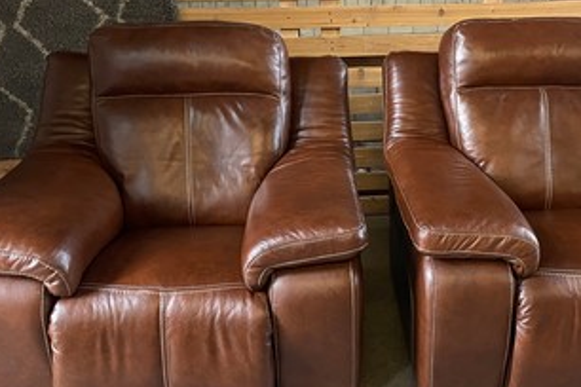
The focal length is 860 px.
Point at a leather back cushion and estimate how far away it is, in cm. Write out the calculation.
Location: (188, 116)
Opposite edges: (185, 224), (192, 23)
Apparent size = √((192 - 185)² + (224 - 23)²) = 201 px
True size ≈ 64.4 cm
Depth = focal length · true size / apparent size = 860 · 64.4 / 201 = 275.5 cm
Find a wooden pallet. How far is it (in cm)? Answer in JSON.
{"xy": [412, 21], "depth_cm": 339.7}
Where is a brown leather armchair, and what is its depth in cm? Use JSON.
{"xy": [166, 239], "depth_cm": 257.3}
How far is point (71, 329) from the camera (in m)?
2.277
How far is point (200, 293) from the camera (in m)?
2.309
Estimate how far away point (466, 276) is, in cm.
233.0
